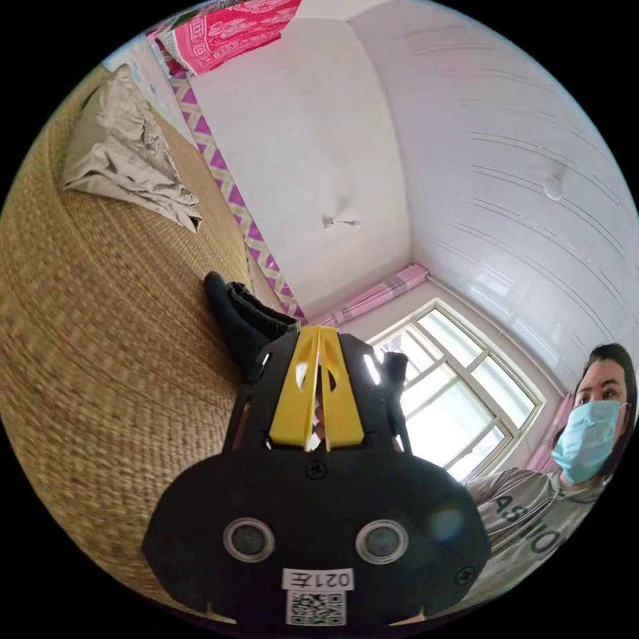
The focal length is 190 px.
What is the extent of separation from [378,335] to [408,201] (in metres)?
2.312

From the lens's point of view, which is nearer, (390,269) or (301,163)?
(301,163)

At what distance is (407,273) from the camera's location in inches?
126.16

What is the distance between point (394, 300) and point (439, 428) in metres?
2.154

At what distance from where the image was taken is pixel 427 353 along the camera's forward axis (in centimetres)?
260.0

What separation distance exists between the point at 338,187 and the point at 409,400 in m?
3.039

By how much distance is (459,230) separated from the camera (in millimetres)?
2091

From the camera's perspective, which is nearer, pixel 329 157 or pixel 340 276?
pixel 329 157

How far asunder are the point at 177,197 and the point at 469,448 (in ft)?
10.282

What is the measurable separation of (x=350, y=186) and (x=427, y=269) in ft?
6.718

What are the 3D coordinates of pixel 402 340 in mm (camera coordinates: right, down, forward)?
(1360, 338, 2900)

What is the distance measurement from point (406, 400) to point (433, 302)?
1751 millimetres

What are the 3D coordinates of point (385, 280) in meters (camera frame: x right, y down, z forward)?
(1.245, -0.744, 3.415)

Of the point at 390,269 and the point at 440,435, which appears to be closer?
the point at 440,435

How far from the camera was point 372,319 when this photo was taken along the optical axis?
10.065 ft

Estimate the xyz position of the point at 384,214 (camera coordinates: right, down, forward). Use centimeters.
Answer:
(104.2, -169.6, 267.3)

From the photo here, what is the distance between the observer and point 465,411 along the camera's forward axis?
1.879 meters

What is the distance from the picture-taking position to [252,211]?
2.043 metres

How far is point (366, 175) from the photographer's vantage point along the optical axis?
2211 mm

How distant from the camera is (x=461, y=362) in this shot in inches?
91.01

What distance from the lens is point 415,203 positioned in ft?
8.248
